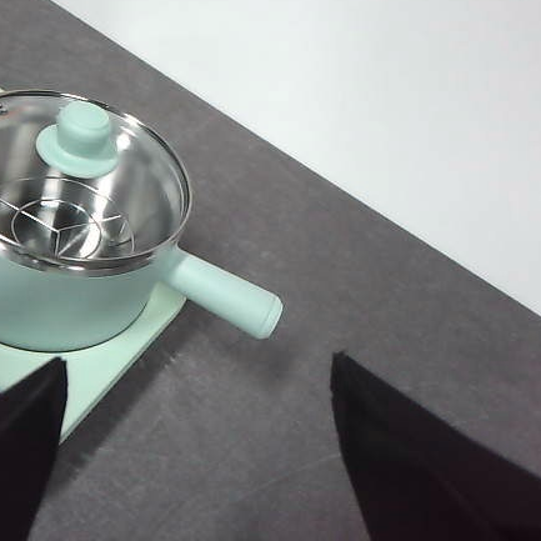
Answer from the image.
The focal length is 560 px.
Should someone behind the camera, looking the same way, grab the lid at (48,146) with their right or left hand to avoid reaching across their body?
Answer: left
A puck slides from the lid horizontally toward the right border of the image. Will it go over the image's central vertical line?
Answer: yes
